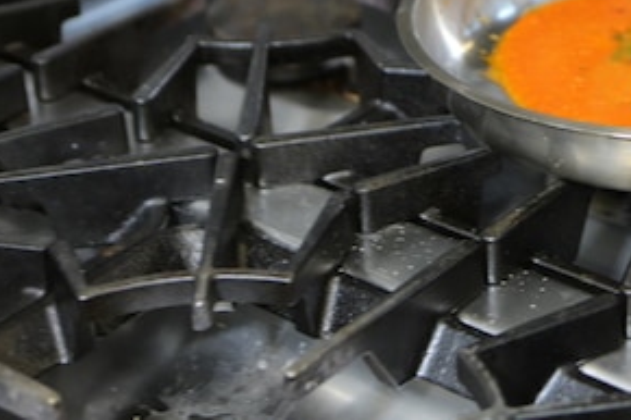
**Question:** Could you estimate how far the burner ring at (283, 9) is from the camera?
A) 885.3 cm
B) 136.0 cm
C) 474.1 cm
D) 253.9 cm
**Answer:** B

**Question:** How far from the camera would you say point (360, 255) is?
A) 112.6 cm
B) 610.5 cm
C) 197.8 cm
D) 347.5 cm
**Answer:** A

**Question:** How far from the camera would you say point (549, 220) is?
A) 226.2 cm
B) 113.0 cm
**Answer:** B

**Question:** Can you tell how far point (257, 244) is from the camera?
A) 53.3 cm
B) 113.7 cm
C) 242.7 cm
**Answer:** B

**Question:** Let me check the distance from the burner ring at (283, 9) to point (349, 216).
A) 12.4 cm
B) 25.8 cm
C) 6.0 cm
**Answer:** B

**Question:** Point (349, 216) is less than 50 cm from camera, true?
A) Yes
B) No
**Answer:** B

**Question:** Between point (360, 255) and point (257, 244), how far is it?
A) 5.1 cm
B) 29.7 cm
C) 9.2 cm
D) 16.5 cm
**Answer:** A

